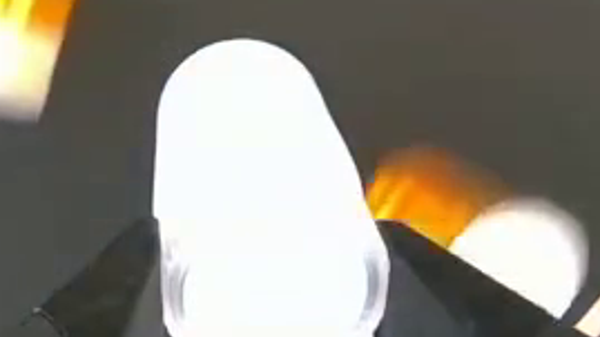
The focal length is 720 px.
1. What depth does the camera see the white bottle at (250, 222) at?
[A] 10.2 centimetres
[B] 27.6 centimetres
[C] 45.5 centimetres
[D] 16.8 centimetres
A
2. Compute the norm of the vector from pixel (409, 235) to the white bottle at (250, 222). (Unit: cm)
2.2 centimetres
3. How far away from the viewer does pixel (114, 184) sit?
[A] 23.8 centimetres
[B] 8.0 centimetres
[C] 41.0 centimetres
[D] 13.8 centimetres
A
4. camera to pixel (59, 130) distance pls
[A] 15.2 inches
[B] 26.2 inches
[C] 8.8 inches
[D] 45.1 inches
C
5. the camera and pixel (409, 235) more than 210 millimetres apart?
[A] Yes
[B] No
B
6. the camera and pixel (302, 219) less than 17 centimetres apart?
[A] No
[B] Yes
B
